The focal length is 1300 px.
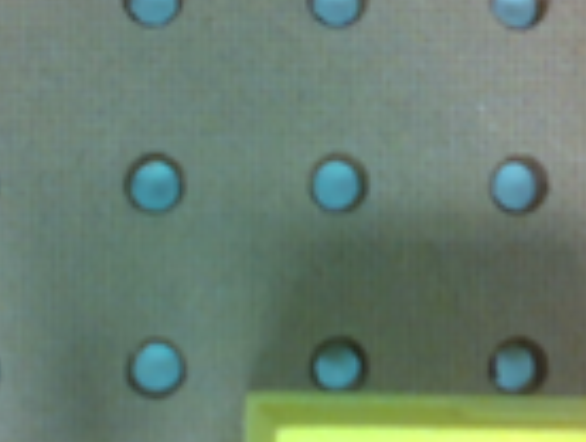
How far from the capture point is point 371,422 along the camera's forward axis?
0.487ft

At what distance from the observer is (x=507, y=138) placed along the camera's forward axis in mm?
178

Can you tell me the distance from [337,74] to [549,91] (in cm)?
2.9

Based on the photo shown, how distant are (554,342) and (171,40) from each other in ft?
0.214

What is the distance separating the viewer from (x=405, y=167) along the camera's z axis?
0.176 meters

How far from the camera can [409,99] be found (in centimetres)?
17.6

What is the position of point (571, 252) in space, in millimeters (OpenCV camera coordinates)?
(37, 4, 179)

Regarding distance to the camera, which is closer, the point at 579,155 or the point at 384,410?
the point at 384,410

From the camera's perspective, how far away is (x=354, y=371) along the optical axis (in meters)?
0.178

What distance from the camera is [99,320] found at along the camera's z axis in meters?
0.169

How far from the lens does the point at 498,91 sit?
0.583 feet

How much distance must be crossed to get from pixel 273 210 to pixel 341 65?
0.069ft

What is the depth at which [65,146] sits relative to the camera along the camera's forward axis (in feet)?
0.555

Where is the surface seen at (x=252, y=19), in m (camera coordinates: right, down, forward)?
(-0.005, -0.027, 0.173)

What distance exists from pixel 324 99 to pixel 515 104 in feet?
0.084

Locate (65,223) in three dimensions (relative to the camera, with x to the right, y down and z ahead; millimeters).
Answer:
(-30, 0, 169)

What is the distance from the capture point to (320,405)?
0.528ft

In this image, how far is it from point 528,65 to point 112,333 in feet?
0.217

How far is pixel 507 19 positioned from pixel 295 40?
0.097ft
